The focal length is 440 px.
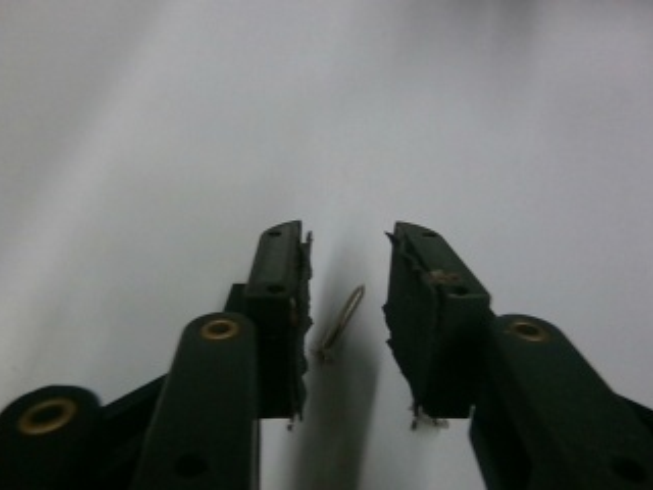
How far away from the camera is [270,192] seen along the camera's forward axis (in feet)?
0.493

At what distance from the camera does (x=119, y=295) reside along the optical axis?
4.98 inches

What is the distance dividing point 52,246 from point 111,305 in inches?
1.13

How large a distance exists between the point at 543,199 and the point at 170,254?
0.130m

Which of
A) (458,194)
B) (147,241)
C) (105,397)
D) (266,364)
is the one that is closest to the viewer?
(266,364)

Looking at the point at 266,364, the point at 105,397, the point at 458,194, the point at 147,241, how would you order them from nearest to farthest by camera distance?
the point at 266,364, the point at 105,397, the point at 147,241, the point at 458,194

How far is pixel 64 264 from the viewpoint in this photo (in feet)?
0.423

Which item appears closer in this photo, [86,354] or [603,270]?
[86,354]

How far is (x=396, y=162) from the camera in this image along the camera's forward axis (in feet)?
0.535

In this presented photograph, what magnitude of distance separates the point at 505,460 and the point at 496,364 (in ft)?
0.046

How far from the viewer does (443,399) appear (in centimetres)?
8.0

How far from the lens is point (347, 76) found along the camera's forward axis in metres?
0.183

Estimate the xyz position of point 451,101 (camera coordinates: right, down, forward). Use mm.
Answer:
(51, -59, 182)

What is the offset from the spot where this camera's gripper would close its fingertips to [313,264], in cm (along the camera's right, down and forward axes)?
(-0.9, -0.1, 2.5)

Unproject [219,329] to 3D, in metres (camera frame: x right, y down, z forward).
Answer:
(-0.018, 0.014, 0.073)

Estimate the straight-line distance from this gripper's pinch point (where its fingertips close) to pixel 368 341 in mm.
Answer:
26

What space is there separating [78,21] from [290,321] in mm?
181

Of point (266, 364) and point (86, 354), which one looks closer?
point (266, 364)

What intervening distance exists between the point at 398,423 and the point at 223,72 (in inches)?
5.68

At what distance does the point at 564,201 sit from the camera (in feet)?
0.531

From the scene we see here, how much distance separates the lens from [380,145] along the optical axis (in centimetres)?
16.6

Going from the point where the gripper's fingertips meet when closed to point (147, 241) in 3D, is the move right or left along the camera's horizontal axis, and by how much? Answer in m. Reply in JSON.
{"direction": "left", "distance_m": 0.060}

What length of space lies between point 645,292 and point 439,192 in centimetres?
7.3

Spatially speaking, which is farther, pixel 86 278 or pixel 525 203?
pixel 525 203

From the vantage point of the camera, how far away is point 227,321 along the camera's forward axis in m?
0.073

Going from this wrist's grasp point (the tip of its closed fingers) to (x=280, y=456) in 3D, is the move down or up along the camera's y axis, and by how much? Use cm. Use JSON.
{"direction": "down", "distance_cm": 4.6}

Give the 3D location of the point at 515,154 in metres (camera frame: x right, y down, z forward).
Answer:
(0.071, -0.035, 0.171)
